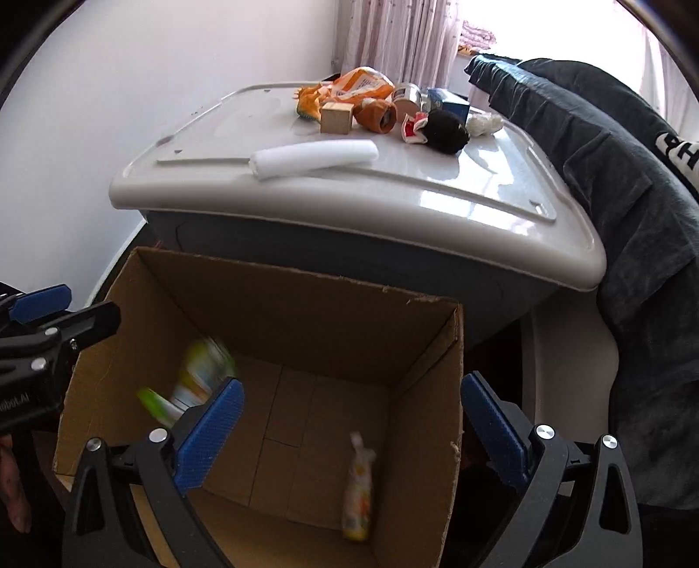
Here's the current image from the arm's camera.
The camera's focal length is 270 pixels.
Operator: Which of these two is further from the camera: the surface at (479, 244), the surface at (247, 89)?
[a] the surface at (247, 89) [b] the surface at (479, 244)
Robot: a
Operator: Estimate the distance from the camera to the surface at (143, 284).
[a] 51.9 centimetres [b] 25.3 centimetres
Robot: b
Operator: Tell me how far into the scene the surface at (396, 359) sits, measured from the camera.
[a] 76.4 centimetres [b] 50.1 centimetres [c] 32.9 centimetres
Robot: c
Operator: distance from camera to the surface at (172, 306)?
[a] 18.2 centimetres [b] 31.9 centimetres
Robot: b
Operator: Camera distance of the surface at (307, 268)?
[a] 30.0 centimetres [b] 221.3 centimetres [c] 58.4 centimetres [d] 113.7 centimetres
Robot: a
Operator: Could you estimate how far the surface at (453, 362) is from the camera?
[a] 11.0 centimetres [b] 20.5 centimetres
Robot: b
Operator: Can you estimate how far the surface at (307, 268) is from the surface at (453, 362)?
[a] 18.6 centimetres [b] 12.6 centimetres
Robot: a
